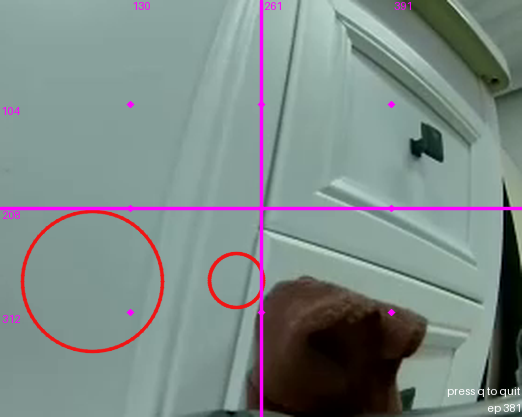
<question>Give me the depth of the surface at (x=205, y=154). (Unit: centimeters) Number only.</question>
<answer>15.1</answer>
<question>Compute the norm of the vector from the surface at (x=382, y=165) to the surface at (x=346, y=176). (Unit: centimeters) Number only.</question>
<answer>4.5</answer>
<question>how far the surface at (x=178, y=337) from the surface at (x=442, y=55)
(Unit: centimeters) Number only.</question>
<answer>42.1</answer>
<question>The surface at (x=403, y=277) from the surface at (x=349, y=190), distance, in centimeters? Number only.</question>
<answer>8.1</answer>
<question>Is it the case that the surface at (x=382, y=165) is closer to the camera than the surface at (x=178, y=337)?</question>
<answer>No</answer>
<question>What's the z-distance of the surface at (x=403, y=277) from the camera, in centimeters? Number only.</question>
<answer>20.4</answer>
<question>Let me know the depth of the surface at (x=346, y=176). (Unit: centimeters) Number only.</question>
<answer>20.1</answer>
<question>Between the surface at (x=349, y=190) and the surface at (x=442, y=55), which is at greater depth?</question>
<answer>surface at (x=442, y=55)</answer>
